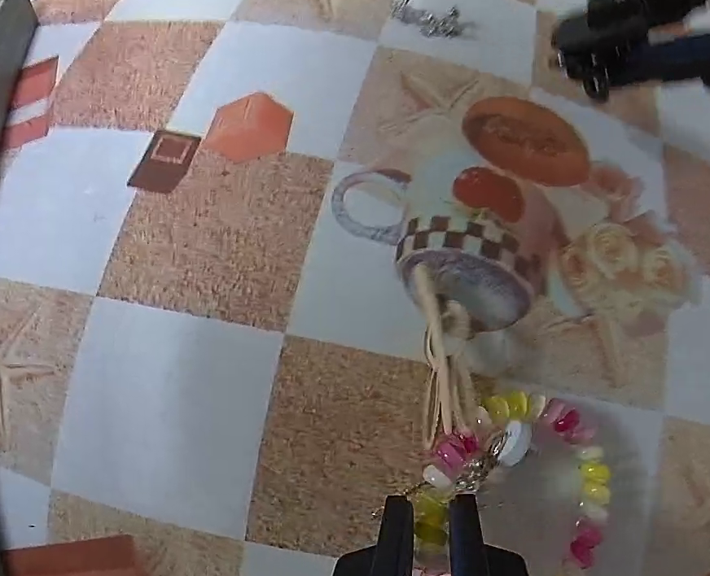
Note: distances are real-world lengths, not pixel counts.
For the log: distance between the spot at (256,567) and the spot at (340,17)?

21 cm.

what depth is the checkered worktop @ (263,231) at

16 cm.

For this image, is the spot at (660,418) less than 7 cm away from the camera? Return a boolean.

False

